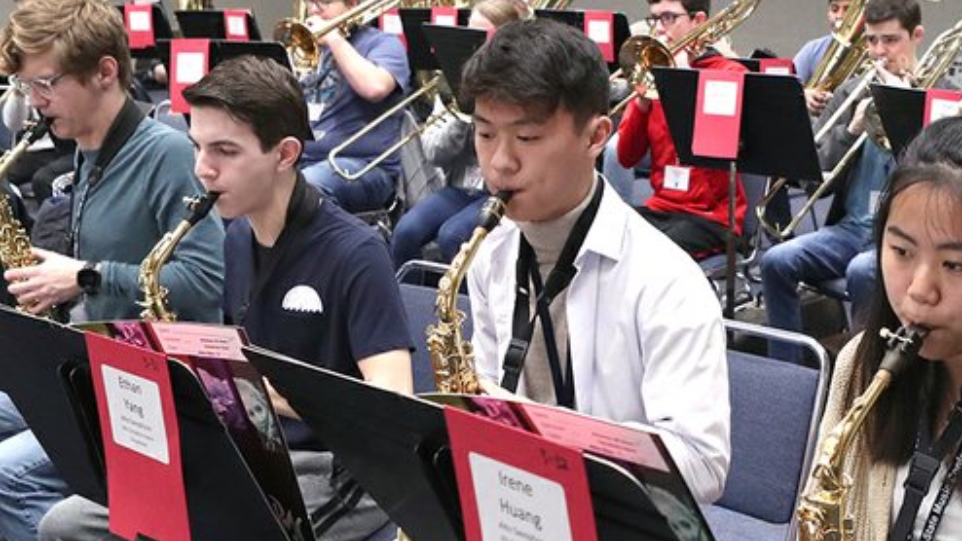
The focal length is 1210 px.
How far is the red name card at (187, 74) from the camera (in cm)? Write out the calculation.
Edge pixels: (188, 38), (187, 114)
Real span ≈ 35.2 cm
Span in pixels = √((188 − 187)² + (114 − 38)²) = 76 px
Depth = focal length × real span / span in pixels = 1210 × 35.2 / 76 = 560.4 cm
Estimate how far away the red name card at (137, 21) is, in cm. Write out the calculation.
Edge pixels: (137, 0), (141, 49)
Real span ≈ 31.1 cm
Span in pixels = √((141 − 137)² + (49 − 0)²) = 49 px
Depth = focal length × real span / span in pixels = 1210 × 31.1 / 49 = 768.0 cm
